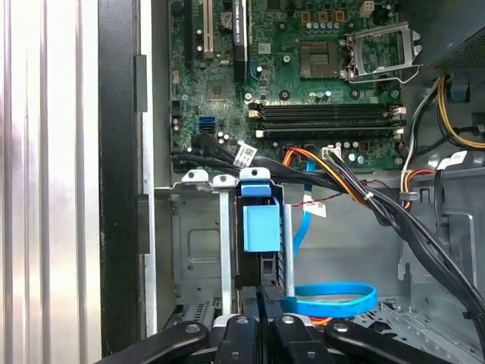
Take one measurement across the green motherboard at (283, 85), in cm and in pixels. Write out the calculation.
True span ≈ 24.1 cm
Endpoints: (171, 85), (399, 85)
Apparent span = 399 − 171 = 228 px
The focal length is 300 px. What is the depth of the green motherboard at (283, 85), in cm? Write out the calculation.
Depth = focal length × true span ÷ apparent span = 300 × 24.1 ÷ 228 = 31.7 cm
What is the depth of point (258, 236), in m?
0.17
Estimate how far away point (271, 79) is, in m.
0.32
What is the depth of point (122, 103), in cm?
15.6
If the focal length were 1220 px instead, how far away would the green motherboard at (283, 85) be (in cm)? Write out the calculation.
Depth = focal length × true span ÷ apparent span = 1220 × 24.1 ÷ 228 = 129.0 cm
